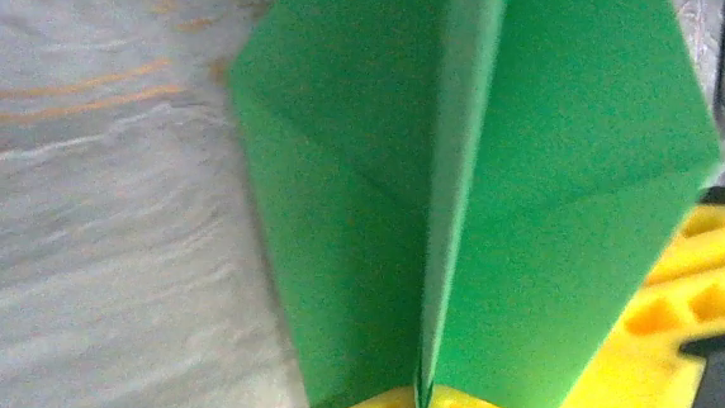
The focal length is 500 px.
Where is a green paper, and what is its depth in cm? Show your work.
Pixel: (516, 122)
Edge pixels: (250, 172), (707, 172)
Size in pixels = 707 − 250 = 457 px
Real size ≈ 6.9 cm
Distance from the camera = focal length × real size ÷ size in pixels = 500 × 6.9 ÷ 457 = 7.5 cm
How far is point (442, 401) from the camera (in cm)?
8.2
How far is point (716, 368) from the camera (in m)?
0.09
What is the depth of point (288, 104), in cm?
7.6
